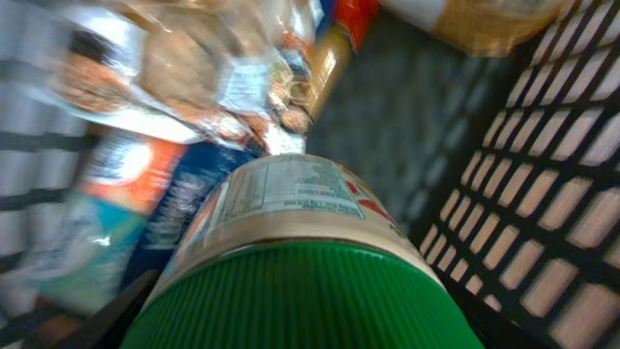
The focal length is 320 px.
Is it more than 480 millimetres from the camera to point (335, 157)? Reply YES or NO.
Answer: NO.
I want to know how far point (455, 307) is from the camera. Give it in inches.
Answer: 2.6 inches.
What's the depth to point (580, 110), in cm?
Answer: 18.8 centimetres.
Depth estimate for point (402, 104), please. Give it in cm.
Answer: 29.2 centimetres.
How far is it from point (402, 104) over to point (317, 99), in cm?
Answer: 8.8 centimetres.
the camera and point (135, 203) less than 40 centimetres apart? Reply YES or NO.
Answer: YES.
